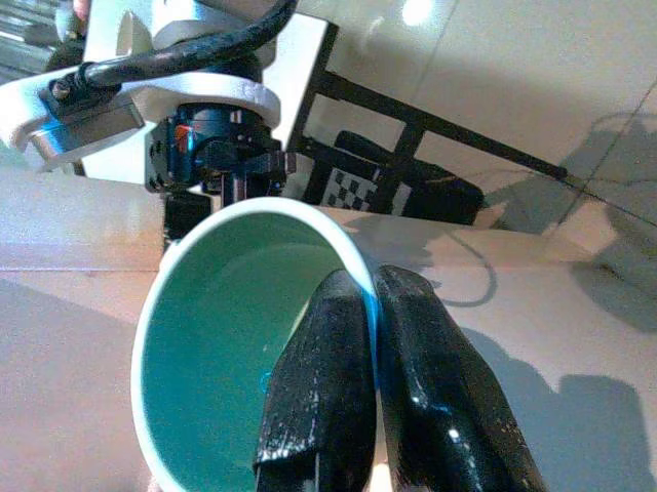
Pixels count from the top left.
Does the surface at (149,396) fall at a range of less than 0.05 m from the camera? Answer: no
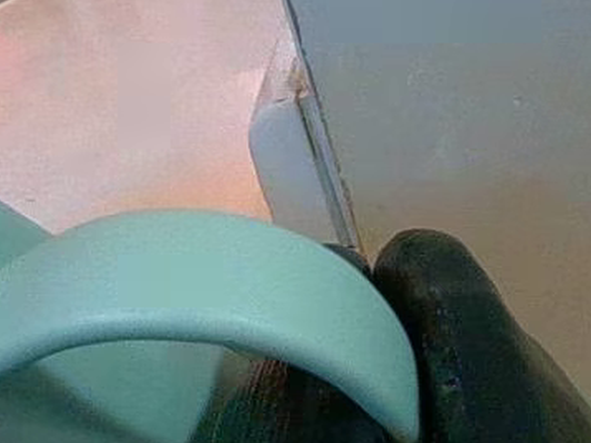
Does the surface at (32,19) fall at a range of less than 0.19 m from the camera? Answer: no
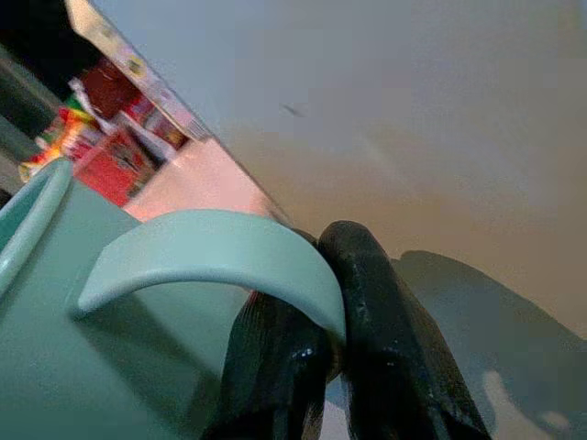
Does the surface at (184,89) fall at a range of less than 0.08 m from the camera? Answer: no
